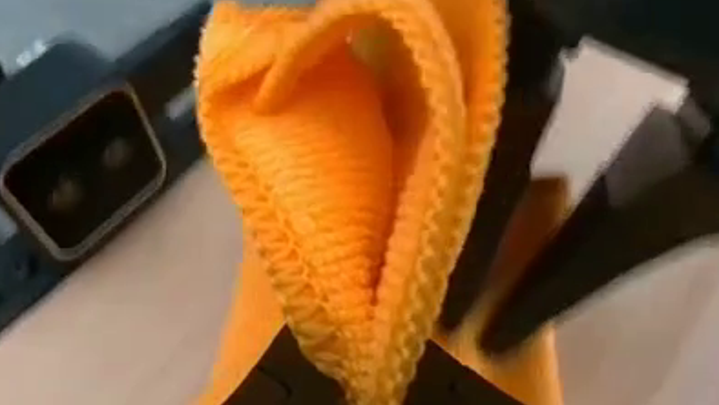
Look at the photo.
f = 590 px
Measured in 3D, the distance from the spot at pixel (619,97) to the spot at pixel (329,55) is 16 centimetres.
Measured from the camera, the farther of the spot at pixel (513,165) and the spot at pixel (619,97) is the spot at pixel (619,97).
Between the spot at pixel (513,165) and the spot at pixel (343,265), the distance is 6 centimetres.
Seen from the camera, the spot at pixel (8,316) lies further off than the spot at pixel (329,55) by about 7 centimetres.
